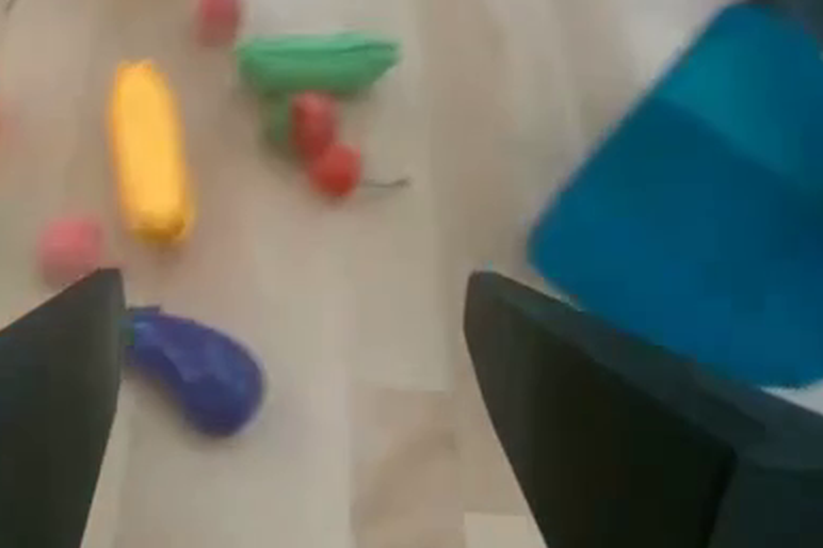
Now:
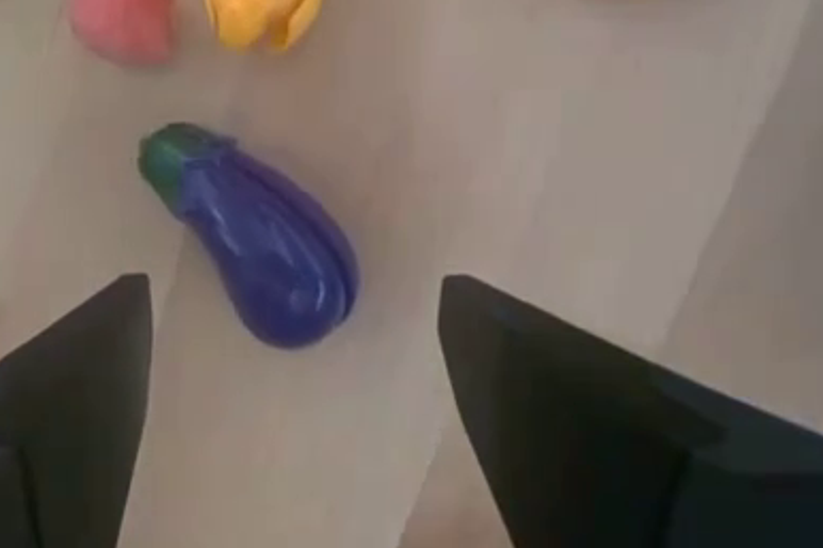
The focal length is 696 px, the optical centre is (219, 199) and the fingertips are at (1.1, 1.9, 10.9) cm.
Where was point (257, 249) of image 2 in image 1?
[198, 365]
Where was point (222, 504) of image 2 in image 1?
out of view
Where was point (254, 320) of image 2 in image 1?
[202, 422]
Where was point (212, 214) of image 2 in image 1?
[164, 353]
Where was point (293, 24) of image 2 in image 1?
[184, 220]
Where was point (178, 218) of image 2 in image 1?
[136, 369]
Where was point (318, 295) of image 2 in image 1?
[245, 387]
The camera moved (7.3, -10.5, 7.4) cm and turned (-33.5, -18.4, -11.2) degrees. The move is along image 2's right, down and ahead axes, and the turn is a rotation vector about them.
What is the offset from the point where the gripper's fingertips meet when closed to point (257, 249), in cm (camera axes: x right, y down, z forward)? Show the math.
In image 1: (198, 365)
Lens distortion: small
Corrected for the turn = (198, 365) rotated by (33.5, 18.4, 11.2) degrees = (445, -42)
Disparity in y = -42 - 249 = -291 px
Pixels from centre = -42 - 199 = -241 px
Depth = (focal length * move down - pixels from centre * move ahead) / disparity = (696 * (-10.5) - (-241) * 7.4) / (-291) = (-7308 - (-1783.4)) / (-291) = -5524.6 / (-291) = 19.0 cm
Right of the camera = (x - centre x) * depth / focal length = (257 - 219) * 19.0 / 696 = 1.0 cm
Down from the camera = (y - centre y) * depth / focal length = (249 - 199) * 19.0 / 696 = 1.4 cm
From the fingertips = (right, down, depth) - fingertips = (1.0, 1.4, 19.0) - (1.1, 1.9, 10.9) = (-0.1, -0.5, 8.1) cm
Between the fingers? no
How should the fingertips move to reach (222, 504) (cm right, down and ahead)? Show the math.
In image 1: out of view, so can't triangulate
Depth by eye: about 22.1 cm
Right of the camera = (x - centre x) * depth / focal length = (222 - 219) * 22.1 / 696 = 0.1 cm
Down from the camera = (y - centre y) * depth / focal length = (504 - 199) * 22.1 / 696 = 9.7 cm
From the fingertips = (right, down, depth) - fingertips = (0.1, 9.7, 22.1) - (1.1, 1.9, 10.9) = (-1.0, 7.8, 11.2) cm
Between the fingers? no
